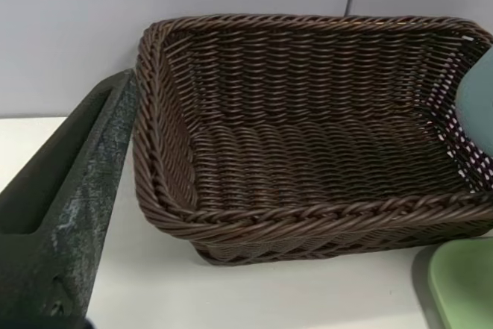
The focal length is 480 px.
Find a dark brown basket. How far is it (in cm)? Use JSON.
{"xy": [306, 157], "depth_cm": 41.2}
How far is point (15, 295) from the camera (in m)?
0.063
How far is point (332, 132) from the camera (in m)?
0.440
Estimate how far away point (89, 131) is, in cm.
9.4
